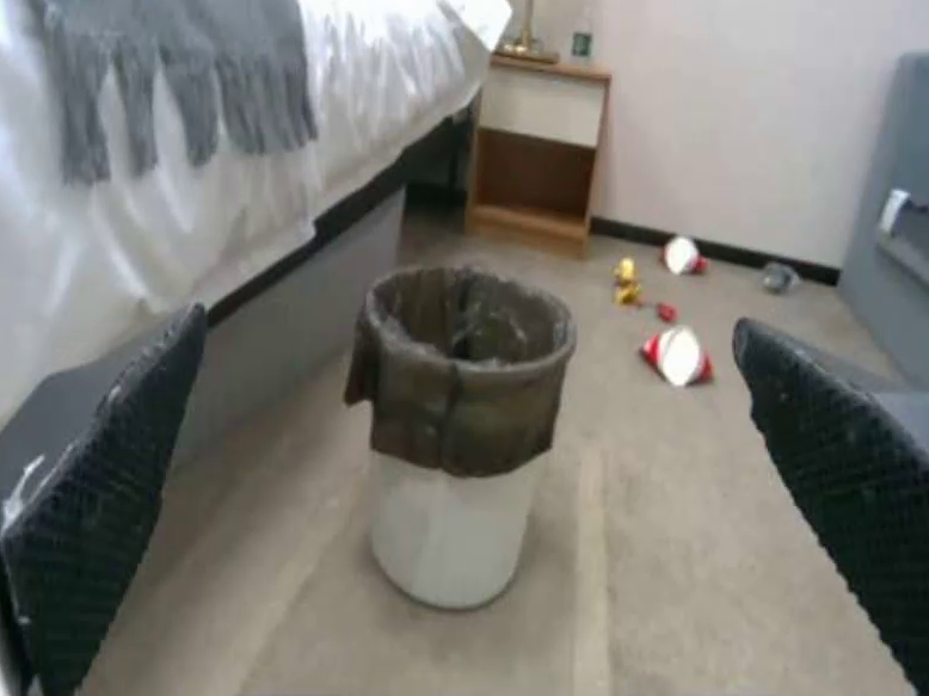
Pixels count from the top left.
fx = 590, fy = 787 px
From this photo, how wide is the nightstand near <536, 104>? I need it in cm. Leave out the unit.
39.7
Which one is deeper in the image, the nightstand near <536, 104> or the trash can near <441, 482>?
nightstand
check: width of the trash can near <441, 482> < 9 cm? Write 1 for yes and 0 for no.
0
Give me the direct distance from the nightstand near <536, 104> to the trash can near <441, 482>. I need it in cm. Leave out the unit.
128.3
